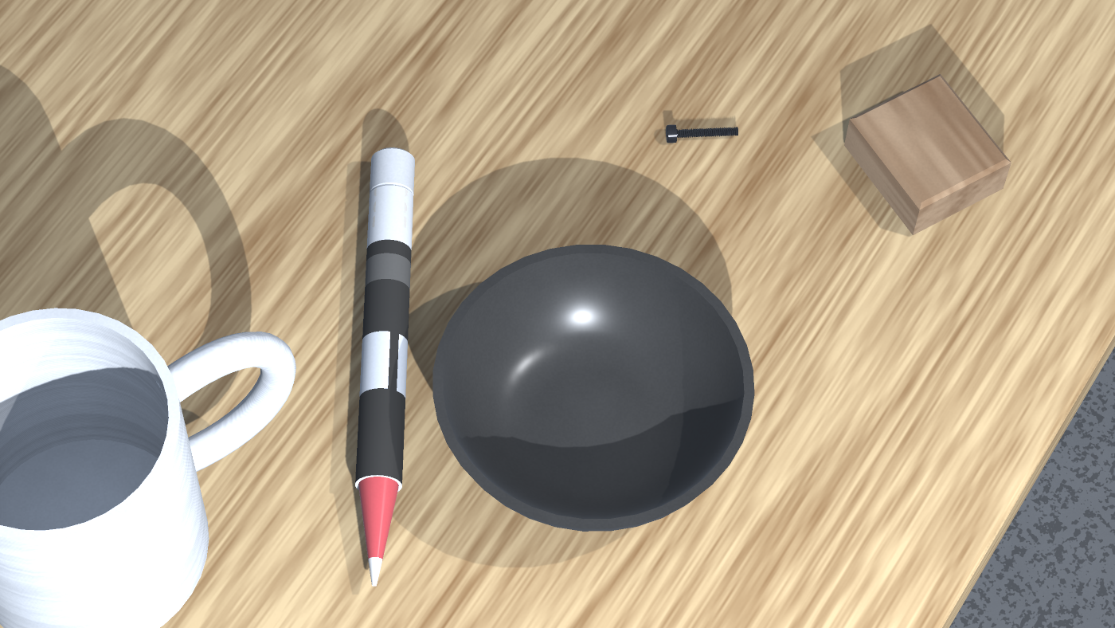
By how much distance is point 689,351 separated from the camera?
0.760 meters

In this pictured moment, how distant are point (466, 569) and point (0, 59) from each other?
0.764 ft

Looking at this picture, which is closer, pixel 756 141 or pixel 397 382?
pixel 397 382

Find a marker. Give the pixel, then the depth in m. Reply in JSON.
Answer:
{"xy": [385, 347], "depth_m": 0.758}

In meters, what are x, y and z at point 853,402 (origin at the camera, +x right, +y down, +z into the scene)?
(0.088, 0.026, 0.767)

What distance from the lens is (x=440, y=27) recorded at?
83.2 cm

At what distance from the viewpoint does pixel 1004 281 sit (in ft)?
2.588

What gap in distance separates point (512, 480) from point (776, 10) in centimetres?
19.5

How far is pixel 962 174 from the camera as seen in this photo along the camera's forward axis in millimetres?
787

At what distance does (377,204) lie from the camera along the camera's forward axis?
784 mm

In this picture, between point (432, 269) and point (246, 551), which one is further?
point (432, 269)

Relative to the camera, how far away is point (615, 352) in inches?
30.28

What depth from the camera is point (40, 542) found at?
657 millimetres

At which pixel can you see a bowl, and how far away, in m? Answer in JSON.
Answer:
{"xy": [593, 387], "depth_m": 0.763}

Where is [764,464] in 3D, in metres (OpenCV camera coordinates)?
(0.061, 0.044, 0.756)

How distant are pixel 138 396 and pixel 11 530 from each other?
71 mm

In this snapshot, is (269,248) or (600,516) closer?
(600,516)

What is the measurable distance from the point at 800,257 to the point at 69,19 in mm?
248

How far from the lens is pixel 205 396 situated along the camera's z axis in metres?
0.764
